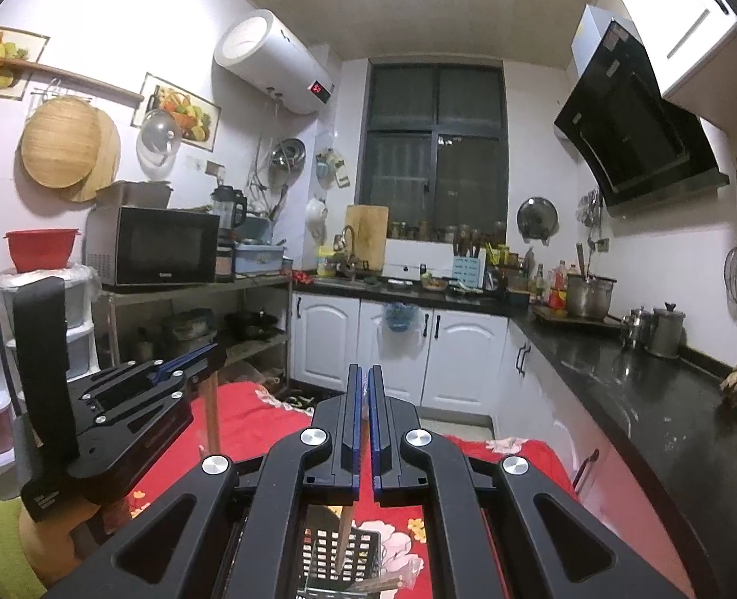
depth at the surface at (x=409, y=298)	1.67 m.
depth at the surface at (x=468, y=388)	1.64 m.
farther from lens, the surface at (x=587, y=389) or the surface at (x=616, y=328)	The surface at (x=616, y=328).
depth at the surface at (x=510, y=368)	1.35 m.
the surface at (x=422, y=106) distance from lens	2.18 m.
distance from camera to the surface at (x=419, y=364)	1.70 m.
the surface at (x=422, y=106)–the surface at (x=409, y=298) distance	1.67 m.
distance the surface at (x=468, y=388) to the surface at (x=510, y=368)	0.36 m.
